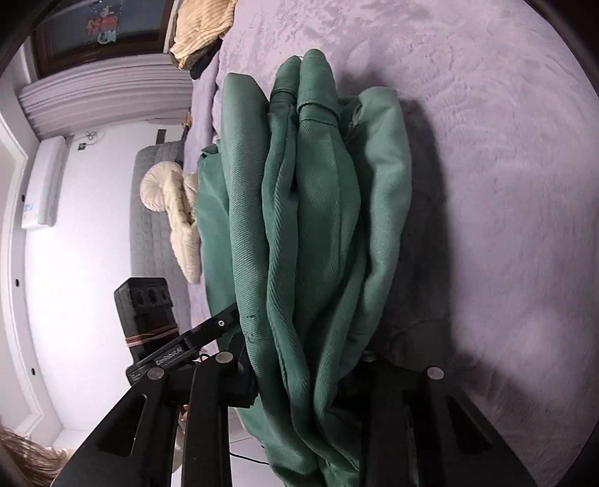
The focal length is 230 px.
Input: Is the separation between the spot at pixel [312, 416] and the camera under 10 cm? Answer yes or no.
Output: Yes.
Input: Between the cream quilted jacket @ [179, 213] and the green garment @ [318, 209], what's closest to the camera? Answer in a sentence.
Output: Looking at the cream quilted jacket @ [179, 213] and the green garment @ [318, 209], what sits nearer the lens is the green garment.
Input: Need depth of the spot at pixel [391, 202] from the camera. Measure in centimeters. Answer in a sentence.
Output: The depth of the spot at pixel [391, 202] is 7.2 cm.
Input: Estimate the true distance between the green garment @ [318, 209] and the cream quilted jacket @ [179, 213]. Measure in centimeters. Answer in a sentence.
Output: A string stretched from the green garment @ [318, 209] to the cream quilted jacket @ [179, 213] would measure 59.3 cm.
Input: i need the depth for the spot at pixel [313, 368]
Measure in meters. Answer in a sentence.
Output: The camera is separated from the spot at pixel [313, 368] by 0.074 m.
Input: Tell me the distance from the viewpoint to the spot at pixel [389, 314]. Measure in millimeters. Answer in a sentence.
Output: The range from the camera to the spot at pixel [389, 314] is 106 mm.
